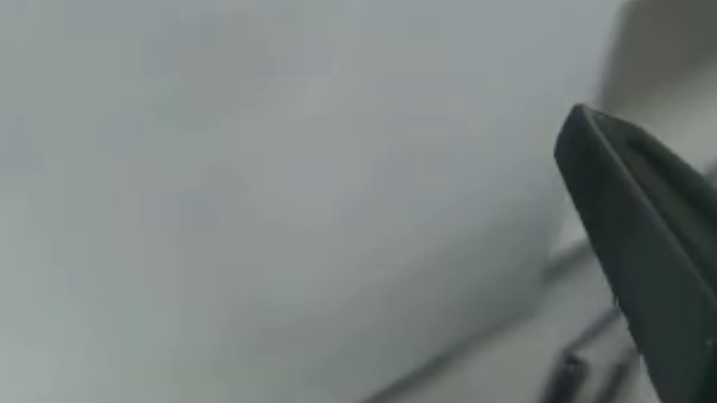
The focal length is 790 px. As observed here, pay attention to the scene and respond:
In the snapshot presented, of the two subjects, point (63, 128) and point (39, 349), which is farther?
point (39, 349)

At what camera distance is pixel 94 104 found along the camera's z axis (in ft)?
0.77

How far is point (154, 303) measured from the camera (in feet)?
1.13

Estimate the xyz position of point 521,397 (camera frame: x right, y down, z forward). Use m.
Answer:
(0.138, 0.170, 0.725)

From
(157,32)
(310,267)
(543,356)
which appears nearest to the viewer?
(157,32)

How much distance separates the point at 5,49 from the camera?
7.88 inches

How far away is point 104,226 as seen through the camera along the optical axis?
0.28 metres

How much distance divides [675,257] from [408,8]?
20.4 centimetres

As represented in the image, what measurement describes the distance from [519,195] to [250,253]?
196 millimetres

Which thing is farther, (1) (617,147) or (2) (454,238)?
(2) (454,238)

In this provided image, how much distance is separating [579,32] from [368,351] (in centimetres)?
26.2

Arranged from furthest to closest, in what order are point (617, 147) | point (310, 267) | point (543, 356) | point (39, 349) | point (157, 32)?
1. point (543, 356)
2. point (310, 267)
3. point (39, 349)
4. point (157, 32)
5. point (617, 147)

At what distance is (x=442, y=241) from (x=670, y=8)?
44.2cm

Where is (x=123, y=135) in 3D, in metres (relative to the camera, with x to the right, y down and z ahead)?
(-0.078, -0.022, 0.253)

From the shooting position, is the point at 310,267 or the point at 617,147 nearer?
the point at 617,147

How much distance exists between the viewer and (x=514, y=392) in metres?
0.73

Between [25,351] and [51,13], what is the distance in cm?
16.9

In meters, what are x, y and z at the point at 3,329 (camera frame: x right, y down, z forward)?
(-0.139, 0.051, 0.294)

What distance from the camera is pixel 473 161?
0.42 meters

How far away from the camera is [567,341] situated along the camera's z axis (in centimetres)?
75.4

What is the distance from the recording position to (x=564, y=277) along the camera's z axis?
78.6cm

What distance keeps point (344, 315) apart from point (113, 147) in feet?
0.82

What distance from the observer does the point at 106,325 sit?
1.097 feet
